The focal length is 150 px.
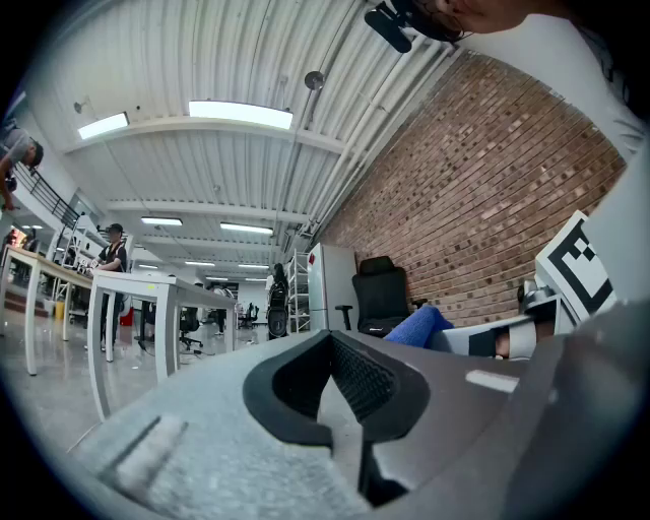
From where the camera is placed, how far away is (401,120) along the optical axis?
1330 mm

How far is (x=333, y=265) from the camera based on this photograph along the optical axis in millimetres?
1922

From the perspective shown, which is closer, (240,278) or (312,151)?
(312,151)

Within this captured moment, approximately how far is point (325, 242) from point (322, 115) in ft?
7.726

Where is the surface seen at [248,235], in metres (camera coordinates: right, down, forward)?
(-2.240, -0.575, 4.032)

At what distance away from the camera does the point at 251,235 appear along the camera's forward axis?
4.050 m

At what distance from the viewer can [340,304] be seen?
1775 mm

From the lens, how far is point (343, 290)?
6.086 ft

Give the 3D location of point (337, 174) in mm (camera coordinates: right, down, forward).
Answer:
(160, -1320, 2319)

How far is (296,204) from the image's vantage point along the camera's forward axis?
3196 mm

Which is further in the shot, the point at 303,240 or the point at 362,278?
the point at 303,240

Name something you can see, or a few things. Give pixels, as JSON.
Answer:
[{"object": "cloth", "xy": [421, 324]}]

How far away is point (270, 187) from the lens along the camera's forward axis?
8.695 feet

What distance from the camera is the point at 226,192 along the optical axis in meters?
2.573

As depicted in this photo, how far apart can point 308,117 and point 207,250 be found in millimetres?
4840

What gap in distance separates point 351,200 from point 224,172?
2.220 m

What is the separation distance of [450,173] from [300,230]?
10.731 ft

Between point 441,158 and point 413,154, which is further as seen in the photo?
point 413,154
